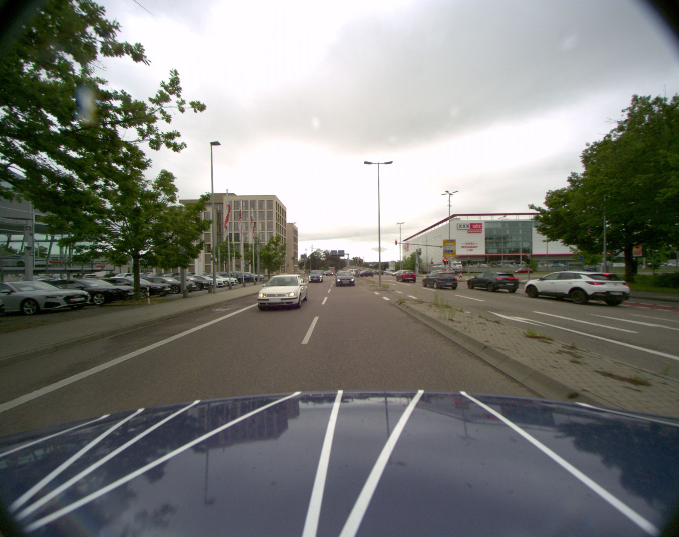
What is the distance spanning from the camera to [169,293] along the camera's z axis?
1602cm

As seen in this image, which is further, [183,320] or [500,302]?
[500,302]

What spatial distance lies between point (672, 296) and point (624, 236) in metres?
9.77

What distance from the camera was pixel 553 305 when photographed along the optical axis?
1175 centimetres

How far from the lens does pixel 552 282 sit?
42.1 ft

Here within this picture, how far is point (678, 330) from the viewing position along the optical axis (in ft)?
22.7

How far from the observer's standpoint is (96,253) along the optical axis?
10.9 metres

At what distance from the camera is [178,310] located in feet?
34.2

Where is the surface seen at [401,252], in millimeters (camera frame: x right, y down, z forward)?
(16630, -5183, 65102)

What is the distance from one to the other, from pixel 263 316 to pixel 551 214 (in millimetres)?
31346

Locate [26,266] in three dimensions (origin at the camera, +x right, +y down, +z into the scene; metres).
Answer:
(-26.94, -0.37, 20.45)

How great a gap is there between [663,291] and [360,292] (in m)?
21.4

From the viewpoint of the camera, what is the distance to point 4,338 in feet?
20.0

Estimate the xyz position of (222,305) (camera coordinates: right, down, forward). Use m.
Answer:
(-6.17, 1.79, 12.43)

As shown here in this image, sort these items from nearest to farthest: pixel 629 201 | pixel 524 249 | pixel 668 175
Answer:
pixel 668 175 < pixel 629 201 < pixel 524 249

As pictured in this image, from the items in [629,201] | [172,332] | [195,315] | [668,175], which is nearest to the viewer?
[172,332]

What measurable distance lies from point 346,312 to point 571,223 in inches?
1166

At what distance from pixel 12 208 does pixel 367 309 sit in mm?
9462

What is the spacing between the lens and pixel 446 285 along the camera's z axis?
61.7ft

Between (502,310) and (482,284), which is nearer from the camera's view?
(502,310)

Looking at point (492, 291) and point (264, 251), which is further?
point (264, 251)

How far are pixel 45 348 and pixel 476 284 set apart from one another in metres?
22.6

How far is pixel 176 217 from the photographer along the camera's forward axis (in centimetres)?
1300
